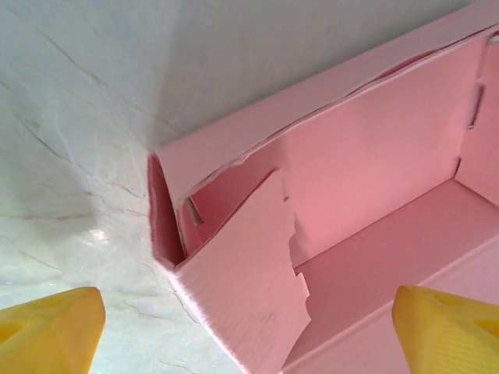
To aim at the paper box located at 347,188, where should the TCP go, across and up or down?
[1] right by 0.048 m / up by 0.008 m
[2] left by 0.048 m / up by 0.008 m
1
Is the paper box located at 347,188 still farther away than 0.05 m along the line the tool tip is pointing?
[1] Yes
[2] No
1
